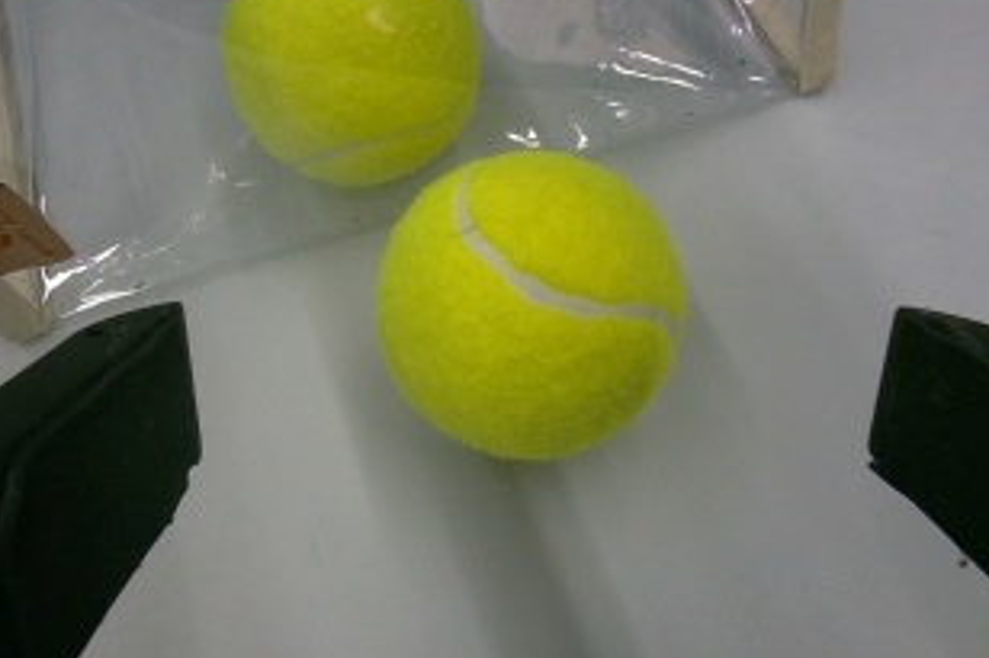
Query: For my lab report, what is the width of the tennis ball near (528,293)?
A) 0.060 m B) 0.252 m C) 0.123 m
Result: A) 0.060 m
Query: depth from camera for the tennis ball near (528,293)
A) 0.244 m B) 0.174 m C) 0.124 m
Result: C) 0.124 m
